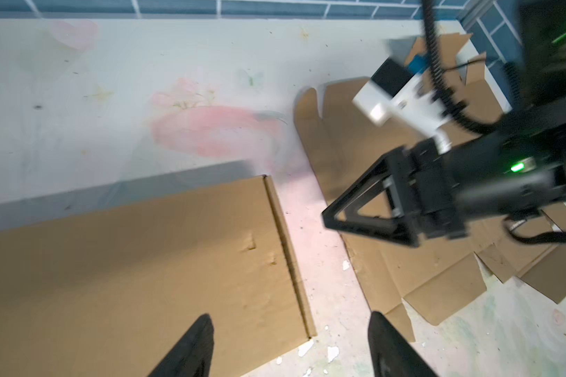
> In the left-right direction, how far is the box seen at (126, 267) from the fingers?
[A] right by 134 millimeters [B] left by 134 millimeters
B
> Report the distance the box seen at (126, 267) lies ahead of the fingertips along the gripper's heading.
[A] 150 millimeters [B] 88 millimeters
B
